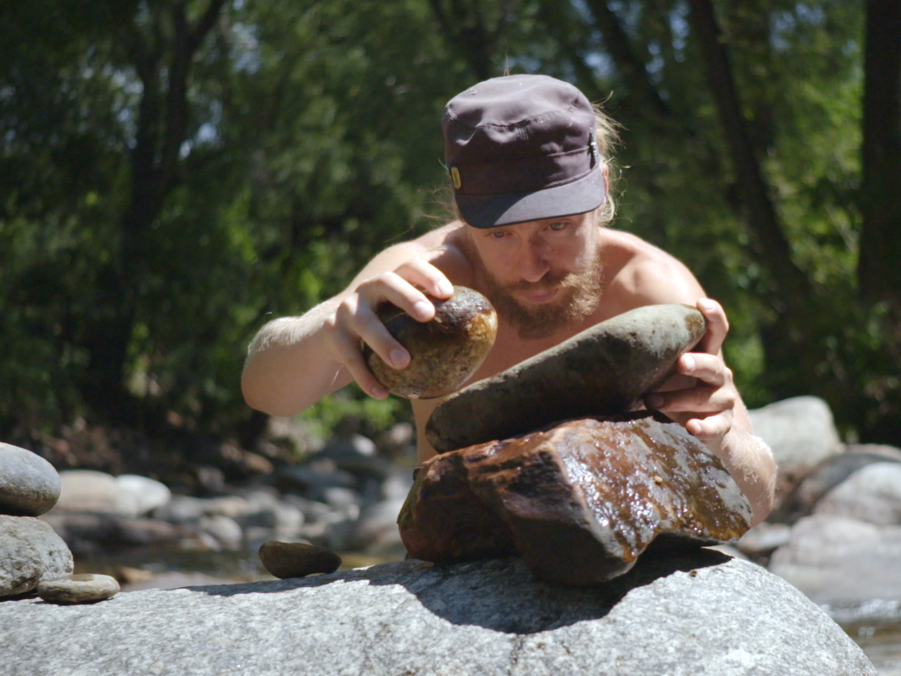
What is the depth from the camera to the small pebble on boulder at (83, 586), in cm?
278.3
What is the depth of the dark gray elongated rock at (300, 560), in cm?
298.4
